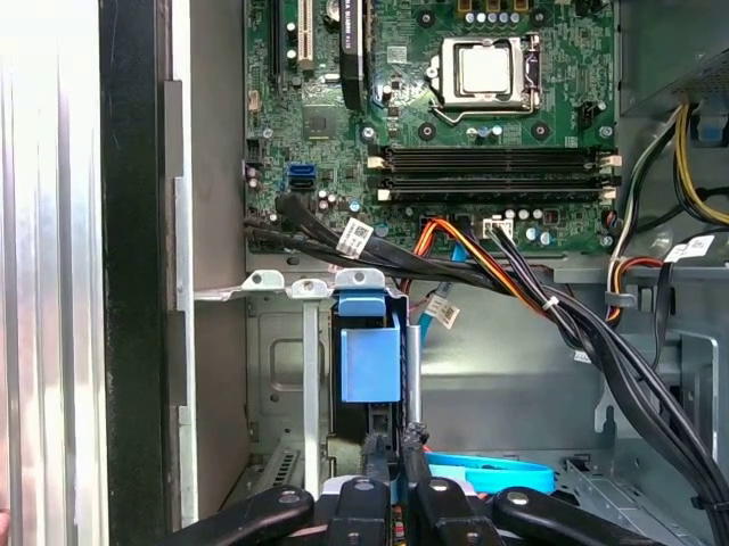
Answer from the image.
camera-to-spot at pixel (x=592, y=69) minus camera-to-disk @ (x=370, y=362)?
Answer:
138 millimeters
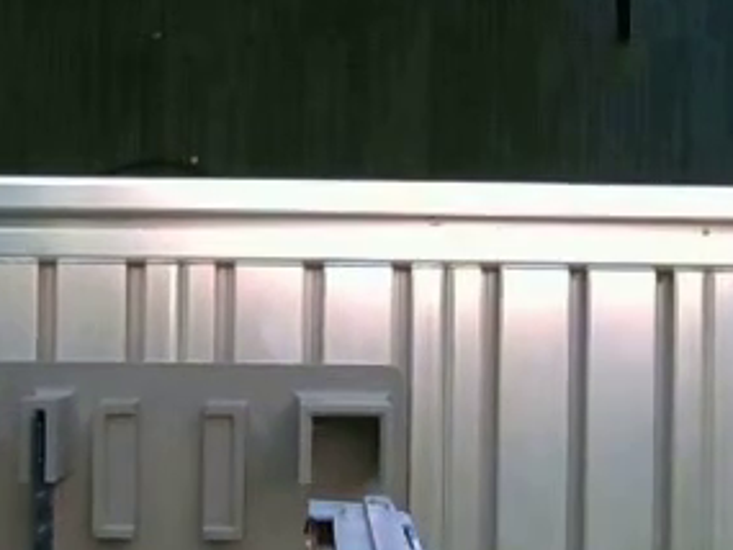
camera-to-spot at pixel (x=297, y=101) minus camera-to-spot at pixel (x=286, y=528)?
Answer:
841 millimeters
